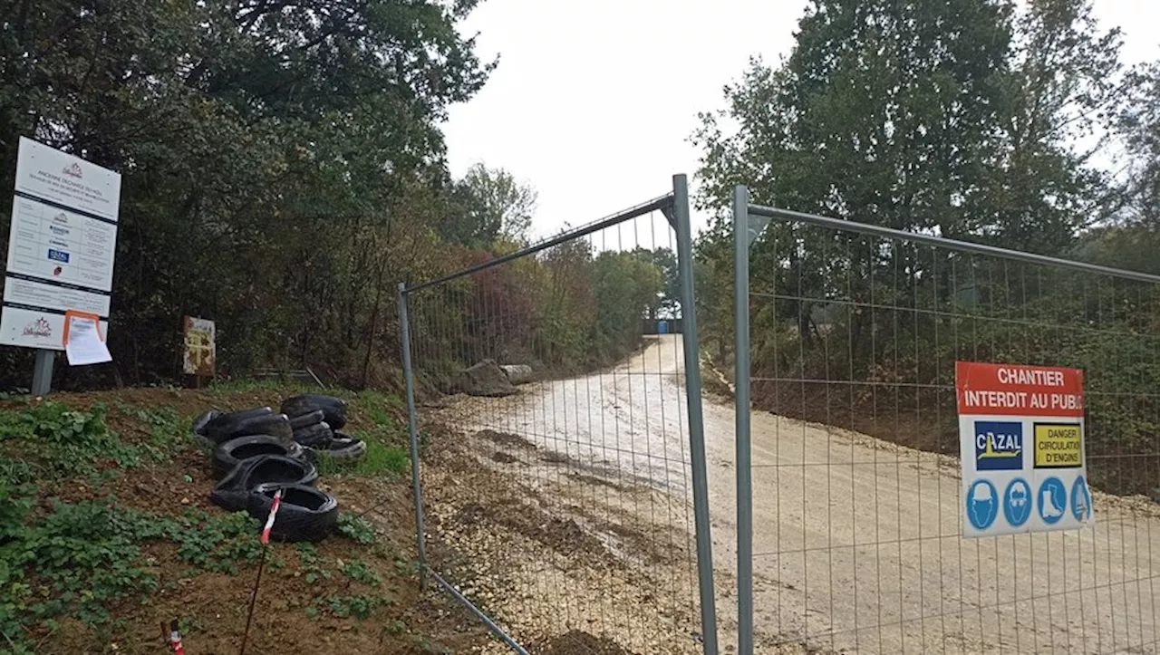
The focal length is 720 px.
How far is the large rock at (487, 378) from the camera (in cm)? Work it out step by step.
Endpoints: (460, 387), (517, 387)
Actual size ≈ 29.9 cm
Size in pixels = 517 − 460 = 57 px
Distance from the camera = focal length × actual size ÷ size in pixels = 720 × 29.9 ÷ 57 = 377.7 cm
